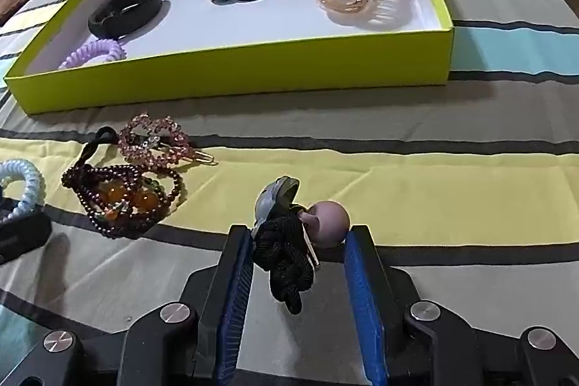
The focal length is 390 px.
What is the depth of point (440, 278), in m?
0.126
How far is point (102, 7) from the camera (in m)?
0.276
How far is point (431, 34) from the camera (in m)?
0.167
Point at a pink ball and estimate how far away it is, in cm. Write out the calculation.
Location: (328, 222)
Endpoints: (317, 202), (337, 244)
Size in pixels = √((337 - 317)² + (244 - 202)²) = 47 px
Actual size ≈ 1.5 cm
Distance = focal length × actual size / size in pixels = 390 × 1.5 / 47 = 12.4 cm
